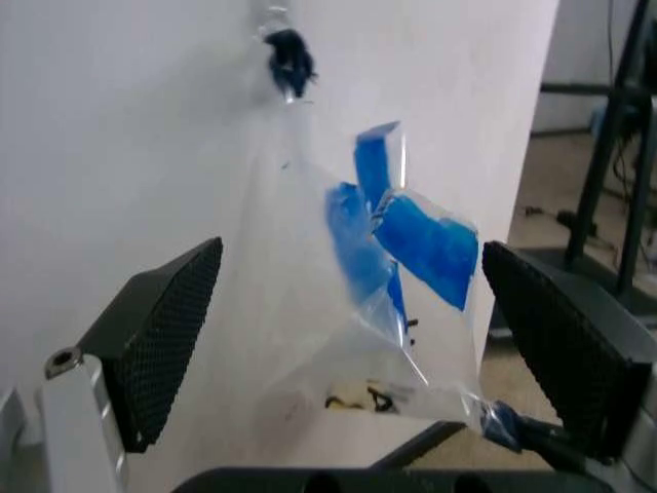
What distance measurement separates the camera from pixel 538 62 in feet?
1.919

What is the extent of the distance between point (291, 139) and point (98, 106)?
0.623 ft

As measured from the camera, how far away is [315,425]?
1.833ft

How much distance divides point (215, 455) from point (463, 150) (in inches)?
20.52

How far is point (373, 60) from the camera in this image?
419mm

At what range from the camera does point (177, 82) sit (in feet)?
1.049

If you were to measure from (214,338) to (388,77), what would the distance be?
33.7 centimetres

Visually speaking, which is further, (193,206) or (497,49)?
(497,49)

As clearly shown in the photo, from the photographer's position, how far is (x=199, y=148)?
1.138 feet

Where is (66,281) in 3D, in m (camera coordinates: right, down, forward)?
(-0.249, 0.024, 0.320)

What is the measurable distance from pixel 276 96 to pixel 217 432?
34.5 cm

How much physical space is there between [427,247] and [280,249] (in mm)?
216

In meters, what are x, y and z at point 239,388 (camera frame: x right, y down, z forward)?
(-0.116, 0.144, 0.460)

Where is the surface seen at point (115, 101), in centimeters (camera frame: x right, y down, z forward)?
(-18.9, -10.0, 30.0)

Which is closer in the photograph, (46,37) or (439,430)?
(46,37)

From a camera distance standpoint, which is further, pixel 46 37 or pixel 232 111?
pixel 232 111

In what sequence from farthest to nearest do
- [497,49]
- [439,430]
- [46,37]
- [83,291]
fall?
[439,430] → [497,49] → [83,291] → [46,37]

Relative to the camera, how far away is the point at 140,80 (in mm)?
305

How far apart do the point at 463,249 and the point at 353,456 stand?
0.489 meters

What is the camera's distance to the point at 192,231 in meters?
0.367

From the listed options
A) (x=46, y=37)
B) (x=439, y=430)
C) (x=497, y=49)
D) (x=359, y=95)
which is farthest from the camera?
(x=439, y=430)

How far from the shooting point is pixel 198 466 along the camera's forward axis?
1.516 ft

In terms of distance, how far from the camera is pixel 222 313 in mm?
414
